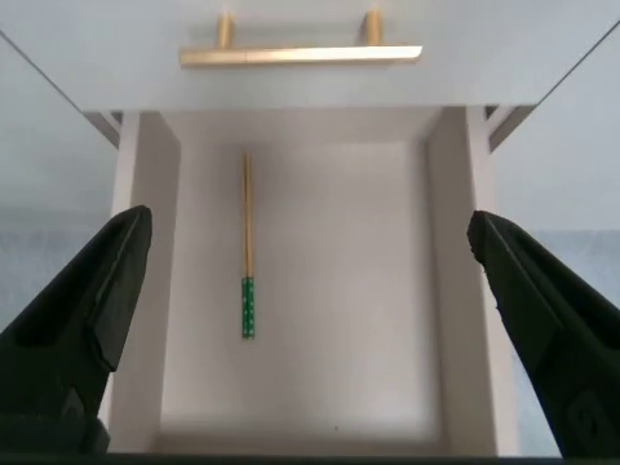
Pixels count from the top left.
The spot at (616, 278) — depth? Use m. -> 0.832
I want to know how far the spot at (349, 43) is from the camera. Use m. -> 0.263
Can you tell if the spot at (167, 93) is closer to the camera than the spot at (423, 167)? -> yes
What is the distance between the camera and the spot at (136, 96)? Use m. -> 0.309
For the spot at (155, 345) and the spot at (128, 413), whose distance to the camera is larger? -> spot at (155, 345)
